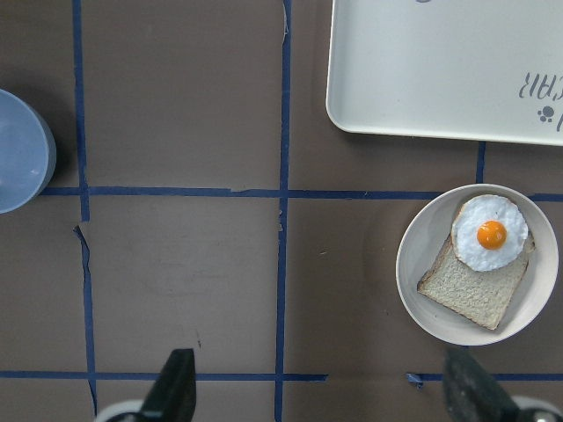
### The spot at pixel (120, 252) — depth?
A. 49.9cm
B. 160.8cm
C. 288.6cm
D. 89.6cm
A

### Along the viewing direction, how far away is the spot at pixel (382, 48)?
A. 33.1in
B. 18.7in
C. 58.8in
B

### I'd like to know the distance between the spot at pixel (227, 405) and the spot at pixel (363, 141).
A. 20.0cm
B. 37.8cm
B

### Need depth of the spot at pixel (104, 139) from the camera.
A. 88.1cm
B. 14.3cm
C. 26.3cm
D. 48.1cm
D

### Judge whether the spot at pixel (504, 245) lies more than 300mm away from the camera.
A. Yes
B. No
A

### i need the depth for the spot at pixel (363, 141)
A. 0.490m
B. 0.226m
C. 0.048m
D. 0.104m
A

